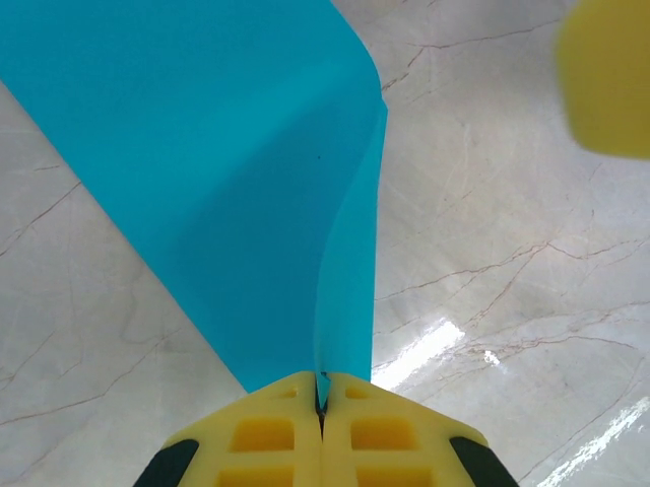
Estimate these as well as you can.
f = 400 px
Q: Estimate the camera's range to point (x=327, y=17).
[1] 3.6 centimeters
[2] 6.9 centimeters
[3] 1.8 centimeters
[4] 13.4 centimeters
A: 4
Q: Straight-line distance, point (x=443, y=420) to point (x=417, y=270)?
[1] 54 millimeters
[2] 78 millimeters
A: 2
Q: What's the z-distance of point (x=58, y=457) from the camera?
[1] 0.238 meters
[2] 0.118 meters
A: 2
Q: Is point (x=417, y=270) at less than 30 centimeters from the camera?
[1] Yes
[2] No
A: 1
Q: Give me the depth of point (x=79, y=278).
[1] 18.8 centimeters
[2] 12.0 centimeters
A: 2
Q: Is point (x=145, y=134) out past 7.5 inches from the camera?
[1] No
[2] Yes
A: 1
